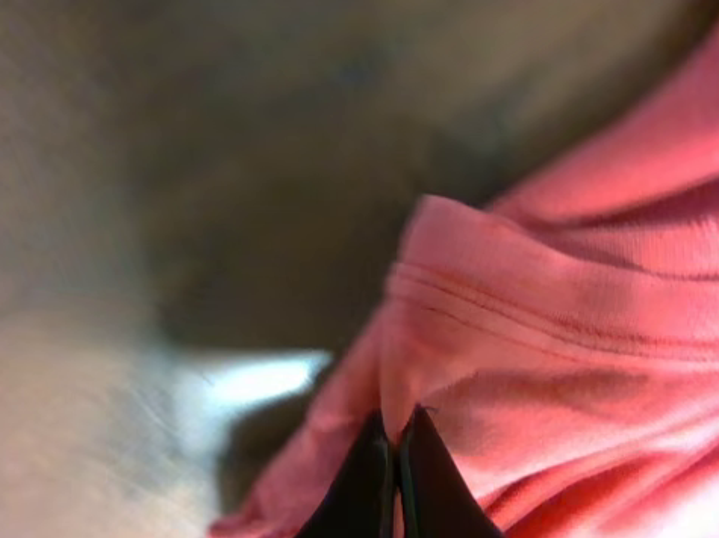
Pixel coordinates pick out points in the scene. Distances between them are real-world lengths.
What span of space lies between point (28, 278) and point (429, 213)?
0.276 feet

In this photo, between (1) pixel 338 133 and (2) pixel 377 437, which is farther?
(1) pixel 338 133

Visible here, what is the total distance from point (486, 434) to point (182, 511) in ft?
0.254

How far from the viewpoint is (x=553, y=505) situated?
0.128 meters

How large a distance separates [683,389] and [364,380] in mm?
79

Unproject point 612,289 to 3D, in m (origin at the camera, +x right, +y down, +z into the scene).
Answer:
(0.058, 0.005, 0.109)

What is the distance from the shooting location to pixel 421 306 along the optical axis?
0.109 meters

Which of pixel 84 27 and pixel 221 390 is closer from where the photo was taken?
pixel 84 27

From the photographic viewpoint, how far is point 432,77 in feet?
0.325

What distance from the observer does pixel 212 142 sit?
0.100 meters

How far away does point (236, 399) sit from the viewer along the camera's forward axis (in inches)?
4.59

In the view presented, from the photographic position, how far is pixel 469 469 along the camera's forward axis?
0.379ft

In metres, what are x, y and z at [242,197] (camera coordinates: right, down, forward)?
(-0.024, -0.015, 0.104)

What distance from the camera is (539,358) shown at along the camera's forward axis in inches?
4.43

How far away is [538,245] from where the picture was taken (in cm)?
10.6

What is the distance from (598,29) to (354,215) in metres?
0.064

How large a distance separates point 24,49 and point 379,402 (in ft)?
0.319

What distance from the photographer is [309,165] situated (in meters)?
0.103

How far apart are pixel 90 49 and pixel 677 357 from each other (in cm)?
14.3

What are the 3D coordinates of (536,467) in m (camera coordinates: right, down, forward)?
(0.044, 0.049, 0.118)
